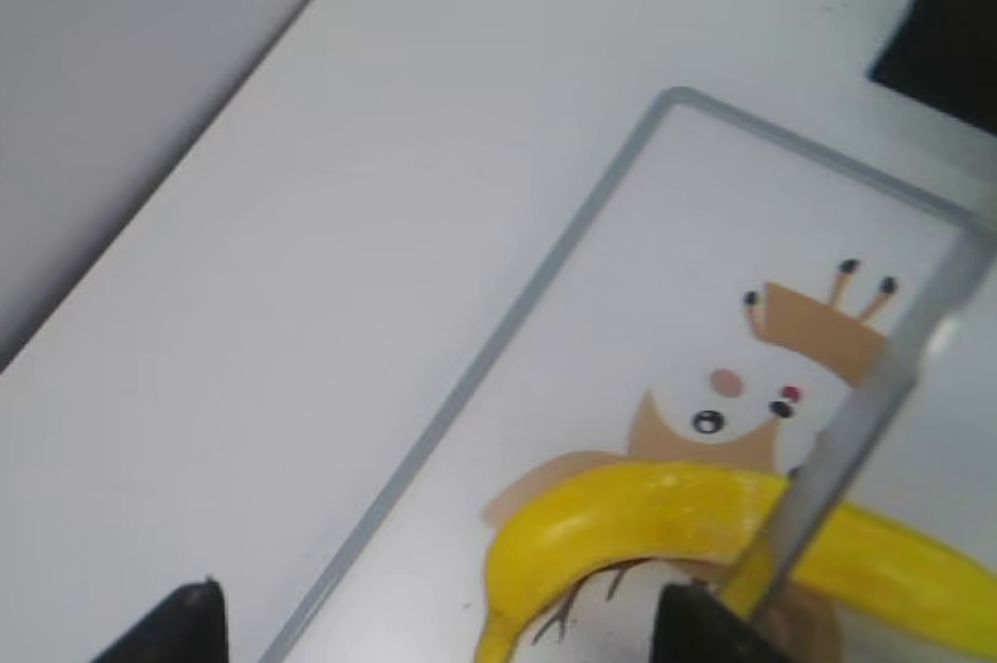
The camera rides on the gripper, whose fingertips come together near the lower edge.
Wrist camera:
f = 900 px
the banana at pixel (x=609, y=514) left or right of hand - right
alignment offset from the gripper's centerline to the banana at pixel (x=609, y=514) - 6.2 centimetres to the right / 6.9 centimetres down
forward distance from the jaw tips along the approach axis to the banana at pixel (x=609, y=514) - 17.9 centimetres
